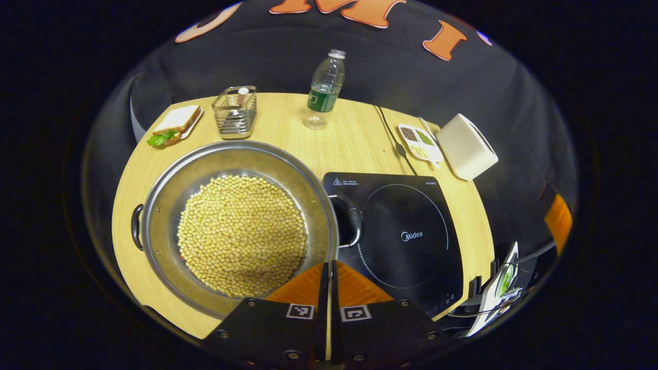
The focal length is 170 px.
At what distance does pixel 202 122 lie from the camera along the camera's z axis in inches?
12.04

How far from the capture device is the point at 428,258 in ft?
0.70

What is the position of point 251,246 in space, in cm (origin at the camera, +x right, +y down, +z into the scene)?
(-10.0, 8.6, 18.1)

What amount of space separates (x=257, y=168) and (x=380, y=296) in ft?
0.74

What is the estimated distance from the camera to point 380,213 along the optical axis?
0.770 feet

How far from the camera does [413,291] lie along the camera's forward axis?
17.9cm

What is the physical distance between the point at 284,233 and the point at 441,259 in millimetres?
269

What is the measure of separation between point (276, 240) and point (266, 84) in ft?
1.76

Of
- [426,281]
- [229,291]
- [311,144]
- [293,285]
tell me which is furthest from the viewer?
[311,144]

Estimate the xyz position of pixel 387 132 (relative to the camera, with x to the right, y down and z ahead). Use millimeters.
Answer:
(166, -178, 428)

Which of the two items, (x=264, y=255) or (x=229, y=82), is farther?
(x=229, y=82)

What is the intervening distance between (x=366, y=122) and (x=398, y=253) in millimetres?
391

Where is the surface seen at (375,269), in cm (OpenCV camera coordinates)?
(6.2, 12.4, 19.0)

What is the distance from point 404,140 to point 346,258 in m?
0.41

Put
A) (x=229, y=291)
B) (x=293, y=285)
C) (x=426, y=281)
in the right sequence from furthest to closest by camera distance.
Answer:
1. (x=426, y=281)
2. (x=229, y=291)
3. (x=293, y=285)

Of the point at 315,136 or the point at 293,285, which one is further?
the point at 315,136

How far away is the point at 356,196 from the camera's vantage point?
24.0cm

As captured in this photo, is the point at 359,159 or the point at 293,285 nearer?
the point at 293,285

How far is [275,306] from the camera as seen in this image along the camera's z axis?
0.06 meters

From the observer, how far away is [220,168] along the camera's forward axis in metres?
0.20

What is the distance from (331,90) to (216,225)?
0.34 m

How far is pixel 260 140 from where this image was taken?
310 millimetres

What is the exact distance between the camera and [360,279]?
10.5 centimetres
